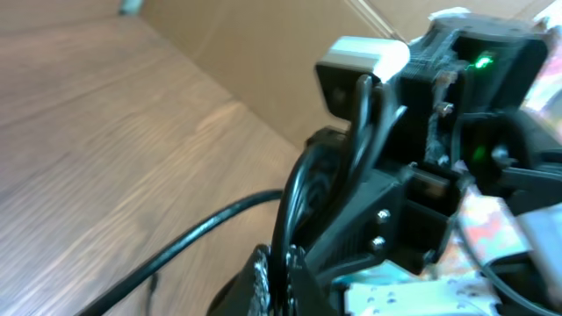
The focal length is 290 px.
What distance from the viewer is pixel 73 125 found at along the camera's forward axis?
521 millimetres

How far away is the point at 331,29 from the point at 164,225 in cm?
61.6

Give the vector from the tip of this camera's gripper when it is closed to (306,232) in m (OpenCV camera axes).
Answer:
(0.013, 0.002, 0.044)

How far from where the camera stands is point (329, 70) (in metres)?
0.15

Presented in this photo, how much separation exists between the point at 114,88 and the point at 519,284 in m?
0.79

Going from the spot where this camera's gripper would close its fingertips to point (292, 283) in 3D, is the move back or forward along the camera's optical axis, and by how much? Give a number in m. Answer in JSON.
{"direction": "back", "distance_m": 0.028}

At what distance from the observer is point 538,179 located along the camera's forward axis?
0.658 feet

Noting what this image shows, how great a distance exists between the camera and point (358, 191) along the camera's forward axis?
0.497ft

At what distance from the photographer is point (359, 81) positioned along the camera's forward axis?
0.13 meters

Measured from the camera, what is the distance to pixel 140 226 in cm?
49.0

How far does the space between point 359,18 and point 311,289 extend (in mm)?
780

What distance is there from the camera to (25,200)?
0.41m

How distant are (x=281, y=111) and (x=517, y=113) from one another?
725mm

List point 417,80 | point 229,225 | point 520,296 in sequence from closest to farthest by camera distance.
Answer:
point 417,80
point 520,296
point 229,225

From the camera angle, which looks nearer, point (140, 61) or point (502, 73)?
point (502, 73)

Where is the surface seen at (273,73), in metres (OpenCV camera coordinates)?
(-0.025, -0.252, 0.844)

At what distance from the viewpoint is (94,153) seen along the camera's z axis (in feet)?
1.69

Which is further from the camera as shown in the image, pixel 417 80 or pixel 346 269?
pixel 346 269

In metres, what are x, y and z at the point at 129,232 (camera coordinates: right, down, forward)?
(-0.254, 0.123, 0.473)

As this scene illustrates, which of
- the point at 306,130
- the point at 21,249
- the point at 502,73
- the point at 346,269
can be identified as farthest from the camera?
the point at 306,130

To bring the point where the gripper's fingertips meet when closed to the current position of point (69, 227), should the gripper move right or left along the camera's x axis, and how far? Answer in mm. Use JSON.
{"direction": "left", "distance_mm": 316}

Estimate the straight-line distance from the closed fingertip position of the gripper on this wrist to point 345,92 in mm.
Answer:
95

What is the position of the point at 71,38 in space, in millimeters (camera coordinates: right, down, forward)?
(-477, -273, 640)

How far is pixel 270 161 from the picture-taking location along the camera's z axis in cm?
83.7

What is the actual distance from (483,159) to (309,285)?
22.0 cm

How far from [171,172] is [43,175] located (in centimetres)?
21.0

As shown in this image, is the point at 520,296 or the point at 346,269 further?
the point at 520,296
